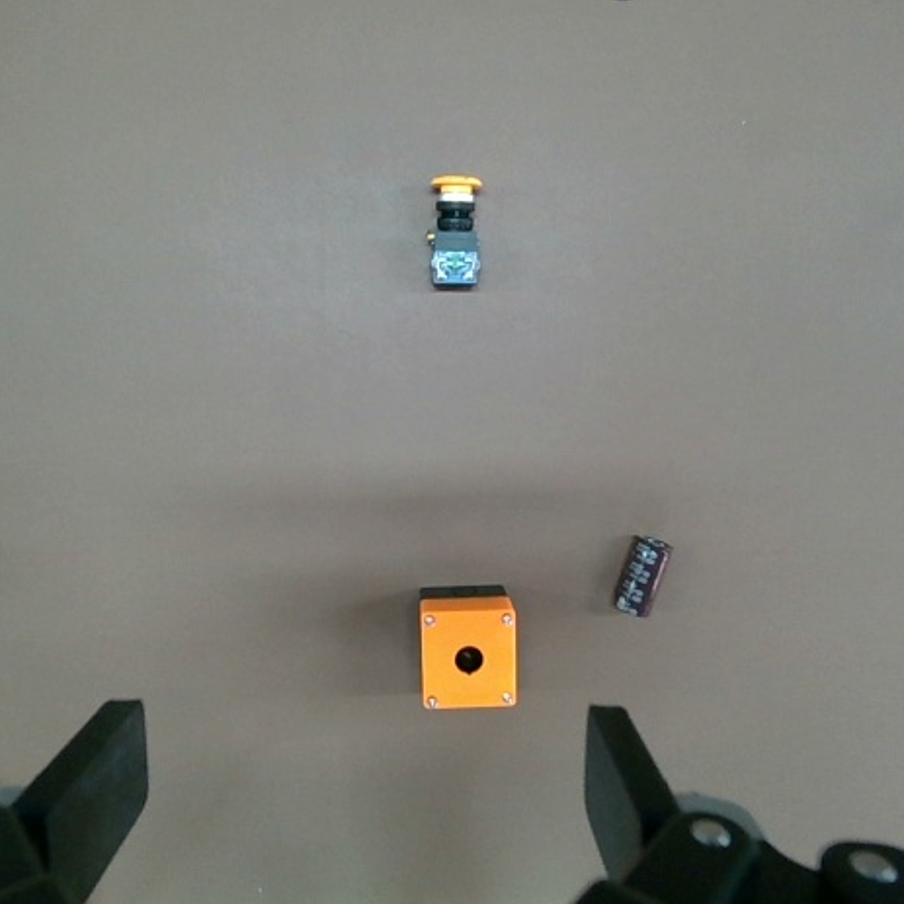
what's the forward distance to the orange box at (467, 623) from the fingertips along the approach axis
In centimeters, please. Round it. 40 cm
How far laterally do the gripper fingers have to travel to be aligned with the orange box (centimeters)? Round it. 5 cm to the right
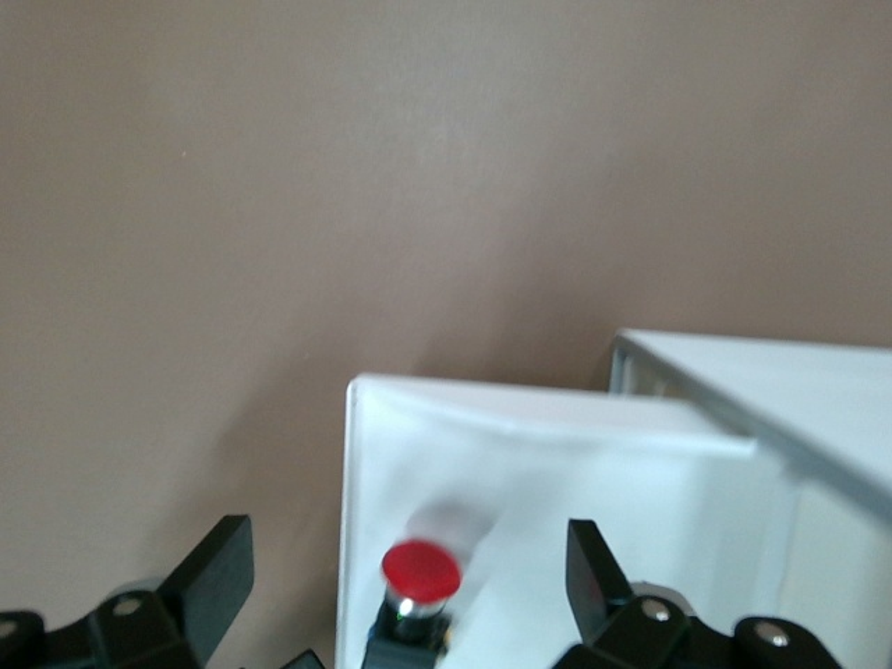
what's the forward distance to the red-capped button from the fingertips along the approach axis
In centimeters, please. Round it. 9 cm
